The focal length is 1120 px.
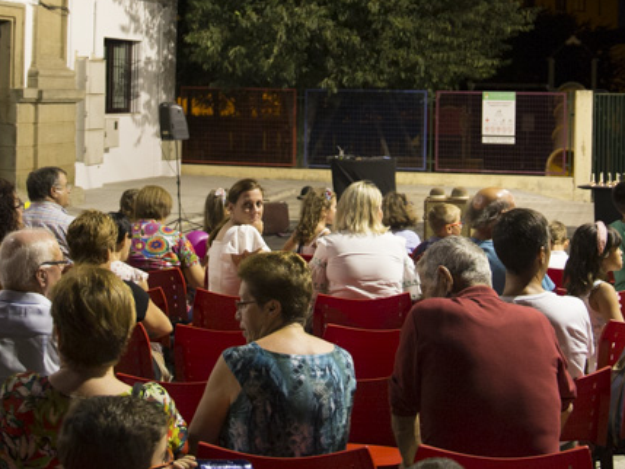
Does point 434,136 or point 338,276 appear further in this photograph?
point 434,136

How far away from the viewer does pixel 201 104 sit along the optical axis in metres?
22.8

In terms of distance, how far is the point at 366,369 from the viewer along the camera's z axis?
15.5 ft

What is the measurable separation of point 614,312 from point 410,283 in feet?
3.82

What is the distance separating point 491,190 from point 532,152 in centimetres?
1425

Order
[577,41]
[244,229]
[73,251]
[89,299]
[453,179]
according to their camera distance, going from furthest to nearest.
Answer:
1. [577,41]
2. [453,179]
3. [244,229]
4. [73,251]
5. [89,299]

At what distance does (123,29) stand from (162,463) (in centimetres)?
1848

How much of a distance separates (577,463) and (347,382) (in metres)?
0.71

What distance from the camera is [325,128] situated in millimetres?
22047

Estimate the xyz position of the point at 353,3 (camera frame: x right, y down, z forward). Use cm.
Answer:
(80, -452, 2173)

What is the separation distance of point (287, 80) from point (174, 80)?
2.27m

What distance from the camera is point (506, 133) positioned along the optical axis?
20.9 metres

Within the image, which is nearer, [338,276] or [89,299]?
[89,299]

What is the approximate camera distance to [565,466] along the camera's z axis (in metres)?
2.96

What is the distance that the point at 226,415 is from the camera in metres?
3.23

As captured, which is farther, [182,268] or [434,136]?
[434,136]

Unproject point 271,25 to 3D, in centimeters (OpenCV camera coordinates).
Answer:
(-77, -398, 2119)

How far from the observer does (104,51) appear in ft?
65.3

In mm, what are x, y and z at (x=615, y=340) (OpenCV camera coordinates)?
(1284, 447, 4693)

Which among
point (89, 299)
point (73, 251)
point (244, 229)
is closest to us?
point (89, 299)

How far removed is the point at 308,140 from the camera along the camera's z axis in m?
22.0

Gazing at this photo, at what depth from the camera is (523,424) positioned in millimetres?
3352

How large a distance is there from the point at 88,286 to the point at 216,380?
18.9 inches
